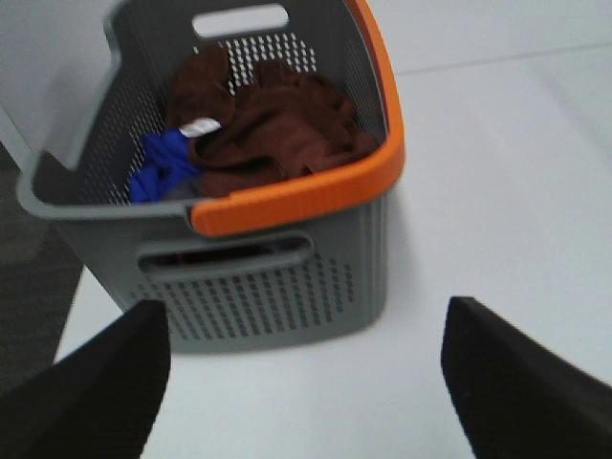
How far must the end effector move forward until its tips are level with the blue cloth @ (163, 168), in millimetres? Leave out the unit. 379
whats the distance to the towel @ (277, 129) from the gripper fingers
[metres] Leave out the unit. 0.389
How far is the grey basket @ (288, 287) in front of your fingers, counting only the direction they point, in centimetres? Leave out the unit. 21.3
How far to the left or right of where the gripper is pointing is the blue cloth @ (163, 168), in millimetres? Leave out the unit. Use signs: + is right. -143
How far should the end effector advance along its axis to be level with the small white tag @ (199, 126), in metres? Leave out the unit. 0.366
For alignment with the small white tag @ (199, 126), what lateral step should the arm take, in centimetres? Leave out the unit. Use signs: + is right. -9.8
